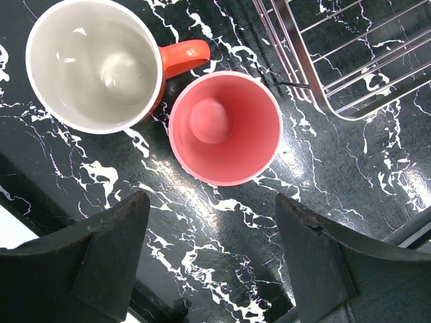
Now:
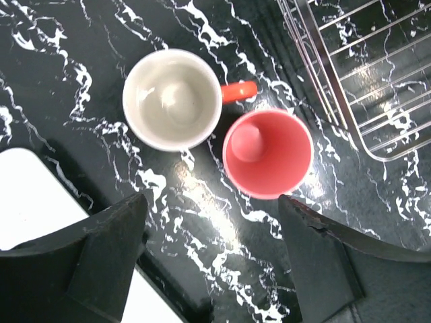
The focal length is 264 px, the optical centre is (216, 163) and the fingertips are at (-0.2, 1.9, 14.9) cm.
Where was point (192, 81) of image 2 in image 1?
[133, 46]
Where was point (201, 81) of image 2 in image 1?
[139, 44]
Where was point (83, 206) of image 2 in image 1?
[16, 213]
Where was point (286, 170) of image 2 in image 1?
[254, 150]
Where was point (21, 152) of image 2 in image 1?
out of view
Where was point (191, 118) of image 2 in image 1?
[139, 96]
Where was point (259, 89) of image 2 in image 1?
[218, 56]
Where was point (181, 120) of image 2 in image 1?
[127, 99]
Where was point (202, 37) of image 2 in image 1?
out of view
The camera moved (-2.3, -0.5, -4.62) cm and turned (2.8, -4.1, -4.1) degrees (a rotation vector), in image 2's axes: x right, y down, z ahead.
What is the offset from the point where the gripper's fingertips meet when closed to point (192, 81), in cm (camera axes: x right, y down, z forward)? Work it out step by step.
Match in image 1: (133, 46)
Lens distortion: small
Without the rotation = (133, 46) rotated by (-2.8, 4.1, 4.1) degrees = (162, 58)
Parallax in x = 162 - 192 = -30 px
Pixels from centre = 162 - 216 = -54 px
Depth = (focal length * move right - pixels from centre * move ahead) / parallax = (264 * (-2.3) - (-54) * (-4.62)) / (-30) = (-607.2 - 249.48) / (-30) = -856.68 / (-30) = 28.6 cm
Right of the camera = (x - centre x) * depth / focal length = (192 - 216) * 28.6 / 264 = -2.6 cm
Down from the camera = (y - centre y) * depth / focal length = (81 - 163) * 28.6 / 264 = -8.9 cm
Offset = (right, down, depth) - fingertips = (-2.6, -8.9, 28.6) - (-0.2, 1.9, 14.9) = (-2.4, -10.8, 13.7) cm
Between the fingers? no
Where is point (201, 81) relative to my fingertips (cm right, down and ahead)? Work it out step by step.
Match in image 1: (139, 44)
Lens distortion: small
Without the rotation = (139, 44) rotated by (-2.8, 4.1, 4.1) degrees = (168, 57)
Parallax in x = 168 - 201 = -33 px
Pixels from centre = 168 - 216 = -48 px
Depth = (focal length * move right - pixels from centre * move ahead) / parallax = (264 * (-2.3) - (-48) * (-4.62)) / (-33) = (-607.2 - 221.76) / (-33) = -828.96 / (-33) = 25.1 cm
Right of the camera = (x - centre x) * depth / focal length = (201 - 216) * 25.1 / 264 = -1.4 cm
Down from the camera = (y - centre y) * depth / focal length = (81 - 163) * 25.1 / 264 = -7.8 cm
Offset = (right, down, depth) - fingertips = (-1.4, -7.8, 25.1) - (-0.2, 1.9, 14.9) = (-1.2, -9.7, 10.2) cm
Between the fingers? no
